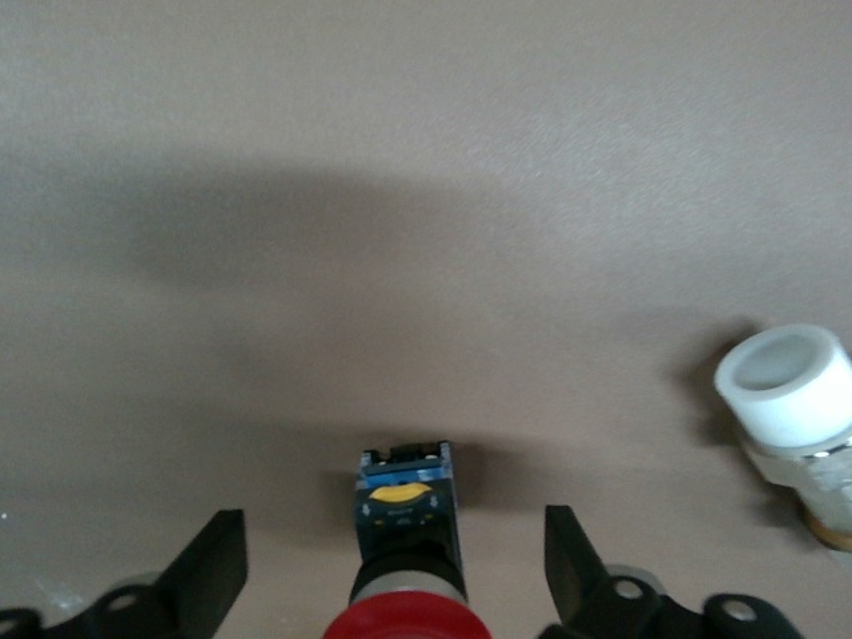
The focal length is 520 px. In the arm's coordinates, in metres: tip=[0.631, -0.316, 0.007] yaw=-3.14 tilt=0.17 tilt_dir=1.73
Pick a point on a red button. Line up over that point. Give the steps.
Red button: pixel (405, 531)
Spot straight below the gripper: (399, 488)
Gap right in the image ≈ 0.003 m
Gap up in the image ≈ 0.011 m, ignoring height (the point only appears below the landing spot because of the viewpoint)
Image right, in the arm's axes = (cos(yaw), sin(yaw)) = (cos(-3.14), sin(-3.14)) = (-1.000, -0.002)
Image up, in the arm's axes = (-sin(yaw), cos(yaw)) = (0.002, -1.000)
Move = gap right × image right + gap up × image up = 0.003 × (-1.000, -0.002) + 0.011 × (0.002, -1.000) = (-0.003, -0.011) m
Target = tip + move = (0.631, -0.316) + (-0.003, -0.011) = (0.628, -0.327) m
Length of the move = √((-0.003)² + (-0.011)²) = 0.011 m
Already lined up (within 0.02 m)? 0.011 < 0.02, so yes
